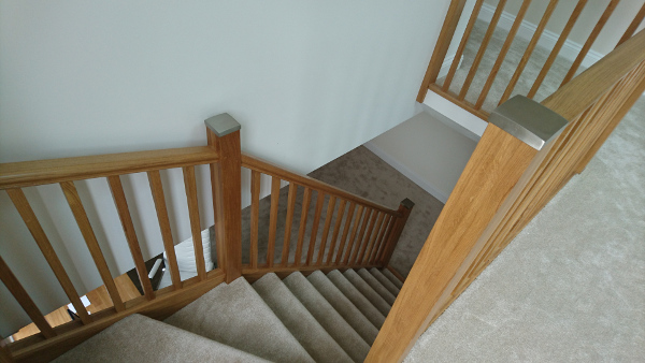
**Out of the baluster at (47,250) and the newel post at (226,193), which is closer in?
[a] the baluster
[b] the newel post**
a

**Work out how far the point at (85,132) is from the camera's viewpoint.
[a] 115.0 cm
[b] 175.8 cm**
b

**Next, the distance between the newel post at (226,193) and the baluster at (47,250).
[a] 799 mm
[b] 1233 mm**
a

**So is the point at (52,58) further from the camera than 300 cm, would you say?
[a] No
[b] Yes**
a

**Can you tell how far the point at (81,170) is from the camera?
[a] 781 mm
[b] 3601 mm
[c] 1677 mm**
c

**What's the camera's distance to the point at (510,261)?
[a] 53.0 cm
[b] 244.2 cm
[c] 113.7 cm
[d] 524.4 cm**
b

